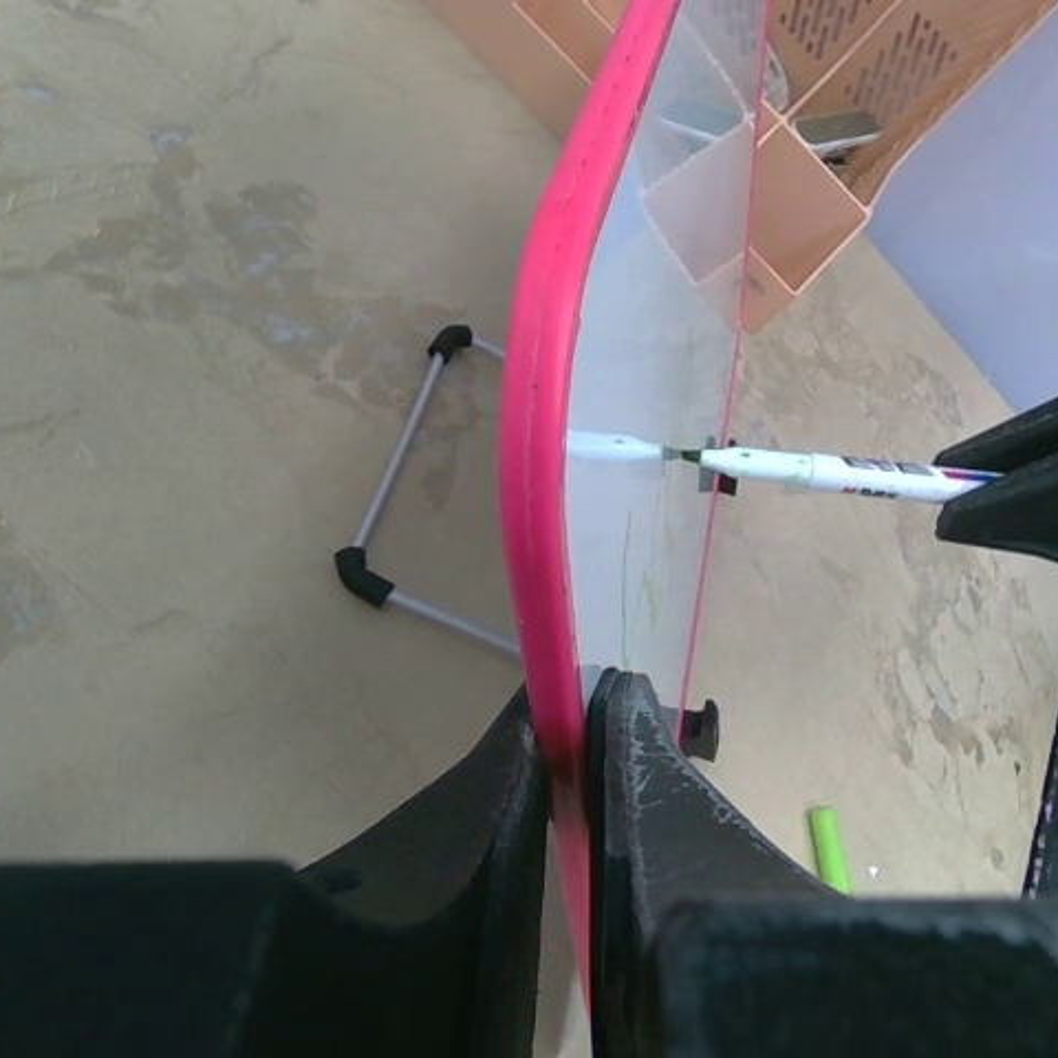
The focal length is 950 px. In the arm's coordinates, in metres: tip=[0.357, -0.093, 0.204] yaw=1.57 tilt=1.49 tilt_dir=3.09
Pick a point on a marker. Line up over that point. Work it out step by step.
Marker: pixel (926, 486)
Where the gripper would land: (241, 946)
Gap right in the picture ≈ 0.098 m
Gap up in the picture ≈ 0.089 m
Picture right, in the arm's axes = (cos(yaw), sin(yaw)) = (cos(1.57), sin(1.57)) = (0.001, 1.000)
Picture up, in the arm's axes = (-sin(yaw), cos(yaw)) = (-1.000, 0.001)
Move = gap right × picture right + gap up × picture up = 0.098 × (0.001, 1.000) + 0.089 × (-1.000, 0.001) = (-0.089, 0.098) m
Target = tip + move = (0.357, -0.093) + (-0.089, 0.098) = (0.268, 0.005) m
Length of the move = √((-0.089)² + 0.098²) = 0.132 m
Lined up already (within 0.02 m)? 0.132 ≥ 0.02, so no
